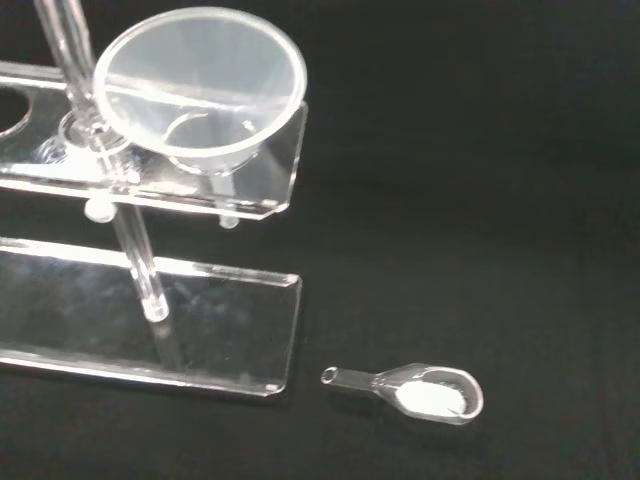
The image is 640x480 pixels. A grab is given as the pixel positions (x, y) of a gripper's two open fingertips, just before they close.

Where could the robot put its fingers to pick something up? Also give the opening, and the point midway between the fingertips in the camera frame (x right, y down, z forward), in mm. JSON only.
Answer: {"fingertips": [[418, 420], [428, 359]], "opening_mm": 45, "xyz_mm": [68, 101, 417]}

